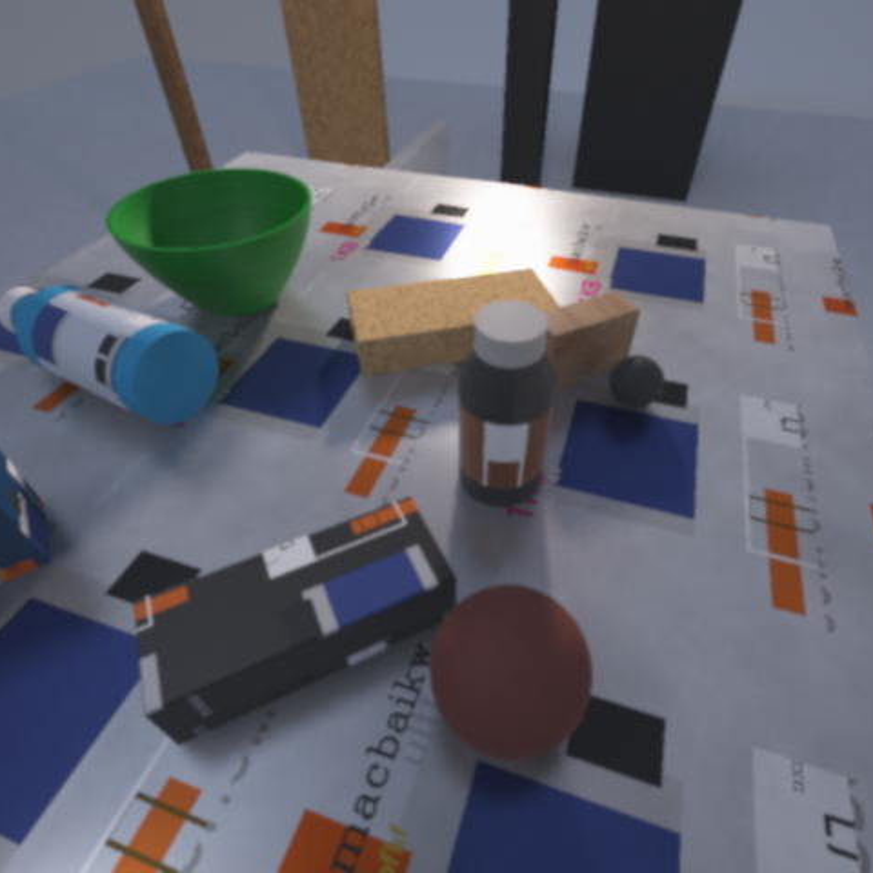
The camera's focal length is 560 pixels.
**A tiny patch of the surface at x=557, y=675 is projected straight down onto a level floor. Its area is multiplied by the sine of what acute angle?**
52°

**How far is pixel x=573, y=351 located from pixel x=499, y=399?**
11.3 centimeters

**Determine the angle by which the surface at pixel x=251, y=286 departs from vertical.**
30°

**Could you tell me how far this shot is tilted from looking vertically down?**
45°

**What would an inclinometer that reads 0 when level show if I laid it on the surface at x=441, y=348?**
90°

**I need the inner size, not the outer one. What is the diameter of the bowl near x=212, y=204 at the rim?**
12.5 centimeters

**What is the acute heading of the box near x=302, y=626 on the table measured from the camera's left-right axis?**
25°

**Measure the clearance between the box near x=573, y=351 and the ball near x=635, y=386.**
1.3 centimeters

